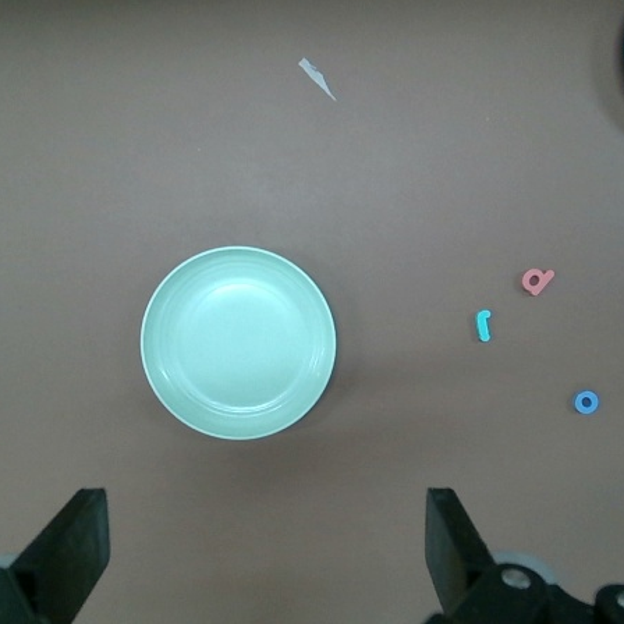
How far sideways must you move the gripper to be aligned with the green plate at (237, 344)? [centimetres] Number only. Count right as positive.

-5.8

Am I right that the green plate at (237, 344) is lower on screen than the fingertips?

no

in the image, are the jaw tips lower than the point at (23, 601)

no

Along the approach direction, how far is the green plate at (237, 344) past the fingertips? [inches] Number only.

15.7

